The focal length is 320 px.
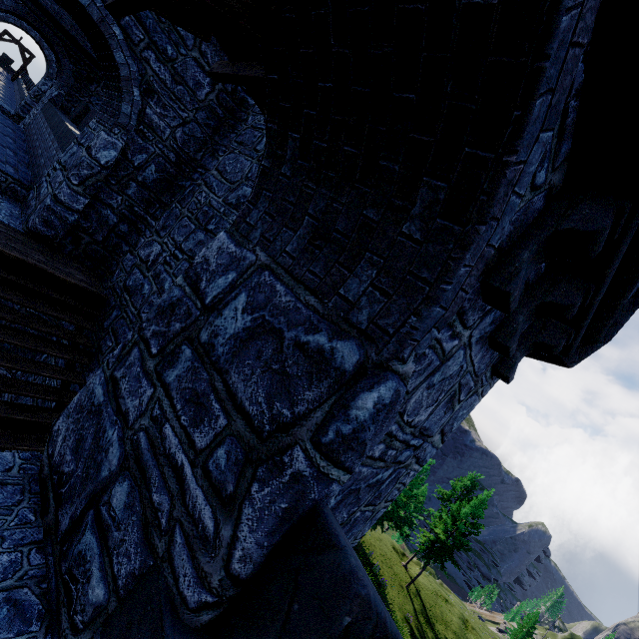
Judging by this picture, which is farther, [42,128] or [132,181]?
[42,128]

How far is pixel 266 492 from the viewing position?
5.79 ft

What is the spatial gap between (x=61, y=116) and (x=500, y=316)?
587 inches

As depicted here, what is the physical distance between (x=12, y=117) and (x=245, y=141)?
21873 millimetres

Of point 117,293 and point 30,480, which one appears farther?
point 117,293

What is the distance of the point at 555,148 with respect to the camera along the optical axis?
1.75 metres

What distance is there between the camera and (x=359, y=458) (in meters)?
1.86

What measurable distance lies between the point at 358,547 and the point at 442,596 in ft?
64.9

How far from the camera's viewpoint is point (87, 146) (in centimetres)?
700

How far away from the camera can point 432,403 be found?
116 inches

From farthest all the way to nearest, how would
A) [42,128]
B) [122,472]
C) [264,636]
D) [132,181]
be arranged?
[42,128]
[132,181]
[122,472]
[264,636]

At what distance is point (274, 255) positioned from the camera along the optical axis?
2.54 m

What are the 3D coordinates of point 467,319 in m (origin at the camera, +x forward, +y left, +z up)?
(2.33, -1.08, 0.00)

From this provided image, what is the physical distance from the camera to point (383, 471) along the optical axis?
3.17 metres

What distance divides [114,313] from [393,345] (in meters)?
6.89

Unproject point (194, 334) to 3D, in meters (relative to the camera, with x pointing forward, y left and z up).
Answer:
(2.61, 1.02, -0.13)

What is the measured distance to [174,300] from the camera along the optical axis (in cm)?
296

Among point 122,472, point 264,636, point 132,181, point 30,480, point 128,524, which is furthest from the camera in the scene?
point 132,181

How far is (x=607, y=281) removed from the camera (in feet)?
8.61

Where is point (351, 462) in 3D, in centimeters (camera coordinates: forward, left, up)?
(181, -18, -81)

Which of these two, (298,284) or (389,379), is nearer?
(389,379)

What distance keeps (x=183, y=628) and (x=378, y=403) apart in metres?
1.57

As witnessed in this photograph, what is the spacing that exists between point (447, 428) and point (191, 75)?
28.3 ft
